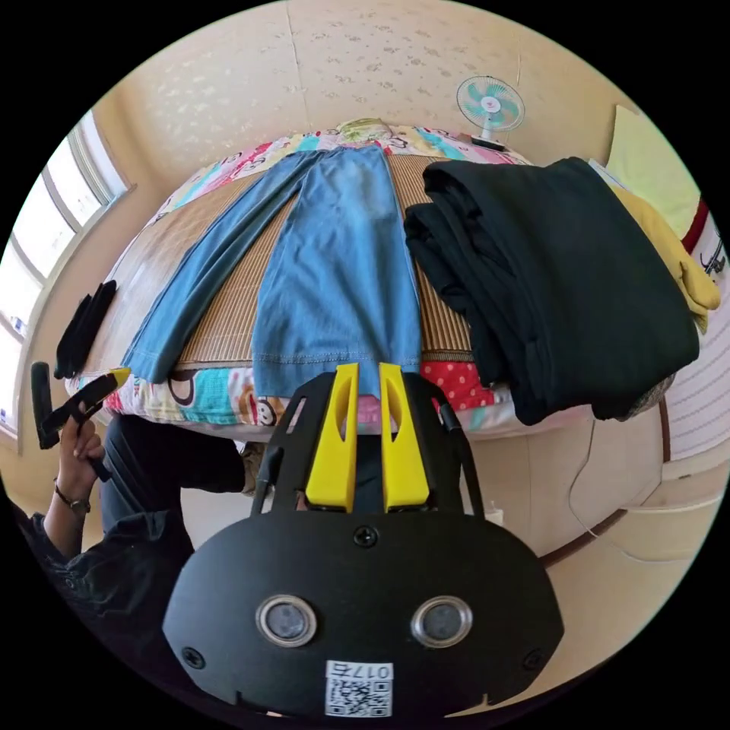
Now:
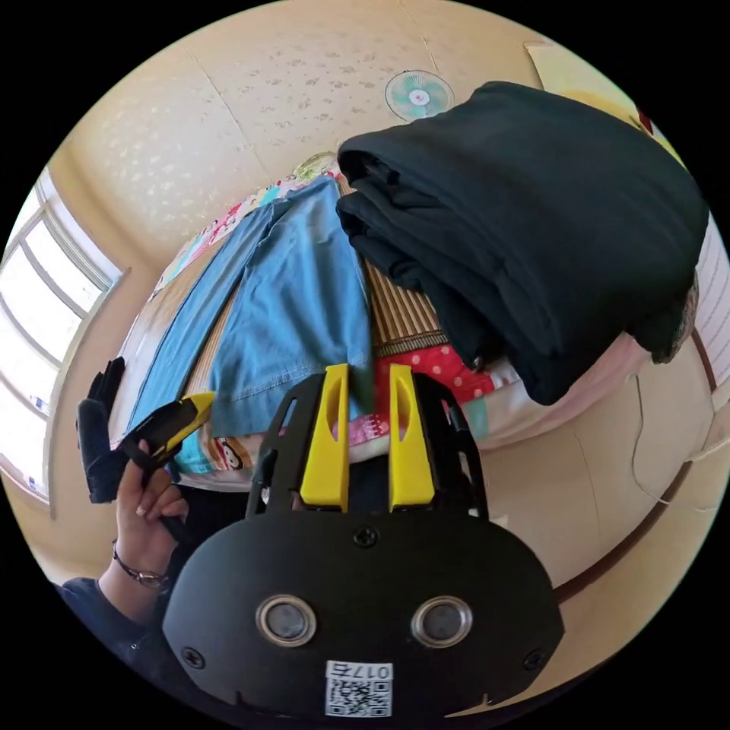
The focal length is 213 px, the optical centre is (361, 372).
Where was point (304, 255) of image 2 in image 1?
[357, 233]
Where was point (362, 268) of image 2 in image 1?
[414, 270]
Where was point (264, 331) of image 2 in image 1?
[316, 302]
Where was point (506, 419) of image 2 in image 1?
[492, 424]
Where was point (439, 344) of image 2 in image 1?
[467, 361]
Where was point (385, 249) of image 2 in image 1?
[443, 269]
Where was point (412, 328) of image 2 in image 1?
[450, 343]
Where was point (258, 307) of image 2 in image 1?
[304, 272]
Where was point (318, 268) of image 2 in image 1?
[375, 256]
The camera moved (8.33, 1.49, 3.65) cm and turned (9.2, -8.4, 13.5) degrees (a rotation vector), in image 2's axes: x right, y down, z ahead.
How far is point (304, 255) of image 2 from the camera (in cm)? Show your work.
In image 1: (357, 233)
Lens distortion: too large to triangulate
Depth by eye ≈ 30.1 cm
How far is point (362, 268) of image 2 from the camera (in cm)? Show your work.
In image 1: (414, 270)
Lens distortion: too large to triangulate
Depth by eye ≈ 23.9 cm
